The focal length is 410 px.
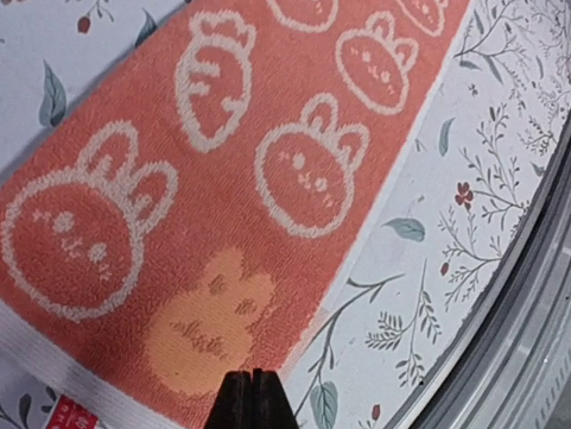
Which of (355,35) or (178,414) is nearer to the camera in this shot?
(178,414)

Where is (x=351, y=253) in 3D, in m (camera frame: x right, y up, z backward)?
(0.031, -0.018, -0.187)

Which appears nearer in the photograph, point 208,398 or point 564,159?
point 208,398

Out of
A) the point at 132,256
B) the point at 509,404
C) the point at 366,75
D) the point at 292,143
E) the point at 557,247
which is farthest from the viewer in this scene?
the point at 557,247

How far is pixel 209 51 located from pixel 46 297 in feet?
0.37

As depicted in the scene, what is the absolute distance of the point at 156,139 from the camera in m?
0.14

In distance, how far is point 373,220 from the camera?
0.640ft

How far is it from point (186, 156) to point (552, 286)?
31.4cm

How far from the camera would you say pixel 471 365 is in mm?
230

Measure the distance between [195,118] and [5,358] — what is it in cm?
11.5

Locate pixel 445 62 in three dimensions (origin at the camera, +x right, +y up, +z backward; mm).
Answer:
(106, 96, -237)

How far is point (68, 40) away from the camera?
0.13m

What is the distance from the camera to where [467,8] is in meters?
0.26

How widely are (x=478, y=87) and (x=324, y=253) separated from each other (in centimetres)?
18.6

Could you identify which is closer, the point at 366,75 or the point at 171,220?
the point at 171,220

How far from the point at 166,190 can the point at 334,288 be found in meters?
0.09

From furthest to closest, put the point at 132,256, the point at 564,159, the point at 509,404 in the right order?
the point at 564,159 → the point at 509,404 → the point at 132,256

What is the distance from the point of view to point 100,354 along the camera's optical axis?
0.12 meters

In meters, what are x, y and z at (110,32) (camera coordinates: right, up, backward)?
(-0.070, 0.073, -0.141)

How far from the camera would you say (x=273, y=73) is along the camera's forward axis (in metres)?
0.17

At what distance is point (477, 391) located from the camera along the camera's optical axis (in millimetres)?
229

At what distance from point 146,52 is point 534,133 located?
1.024ft

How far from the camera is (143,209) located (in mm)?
136
